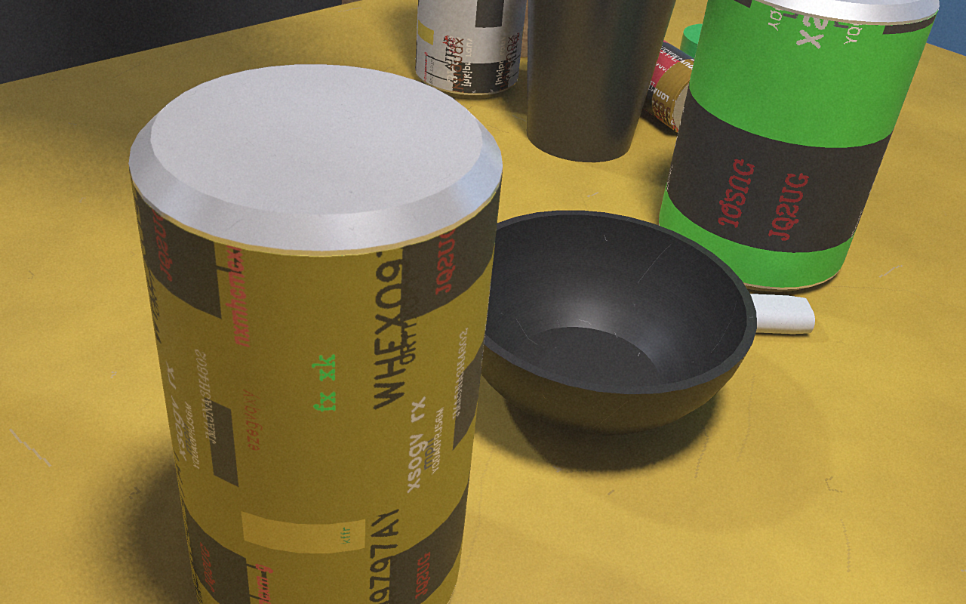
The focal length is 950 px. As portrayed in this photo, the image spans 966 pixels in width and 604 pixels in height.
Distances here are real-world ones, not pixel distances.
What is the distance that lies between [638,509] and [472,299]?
11.9 cm

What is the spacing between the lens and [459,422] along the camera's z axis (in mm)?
190

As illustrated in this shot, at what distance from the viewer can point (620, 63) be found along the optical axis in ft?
1.305

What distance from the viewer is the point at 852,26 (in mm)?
293

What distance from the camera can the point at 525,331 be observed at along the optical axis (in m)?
0.317

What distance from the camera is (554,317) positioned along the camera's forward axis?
0.323 metres

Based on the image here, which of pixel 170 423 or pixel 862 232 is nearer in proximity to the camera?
pixel 170 423

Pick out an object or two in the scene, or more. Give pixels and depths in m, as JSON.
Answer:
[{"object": "can", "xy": [319, 327], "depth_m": 0.155}]

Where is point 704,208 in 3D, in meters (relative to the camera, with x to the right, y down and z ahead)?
(0.081, -0.034, 0.348)

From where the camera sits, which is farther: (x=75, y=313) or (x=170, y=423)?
(x=75, y=313)

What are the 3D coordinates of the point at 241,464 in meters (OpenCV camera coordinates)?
(-0.045, 0.030, 0.176)

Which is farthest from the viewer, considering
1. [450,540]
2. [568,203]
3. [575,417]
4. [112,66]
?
[112,66]

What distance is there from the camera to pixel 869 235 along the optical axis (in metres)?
0.398

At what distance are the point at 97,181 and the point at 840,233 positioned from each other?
28.8cm

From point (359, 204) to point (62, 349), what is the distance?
189 mm

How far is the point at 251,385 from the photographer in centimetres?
16.3

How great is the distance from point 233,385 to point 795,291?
10.02 inches

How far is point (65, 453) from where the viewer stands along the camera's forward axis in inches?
10.41
